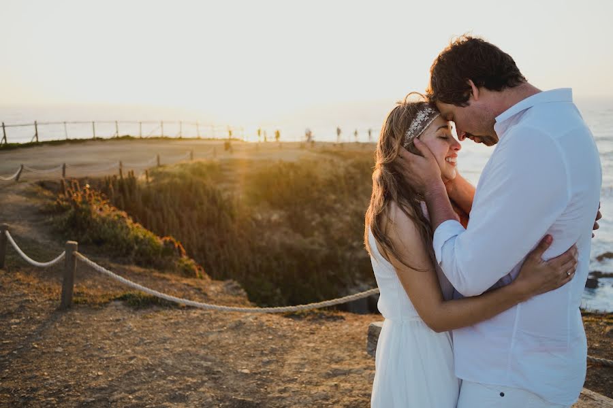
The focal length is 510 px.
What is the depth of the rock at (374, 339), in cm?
558.6
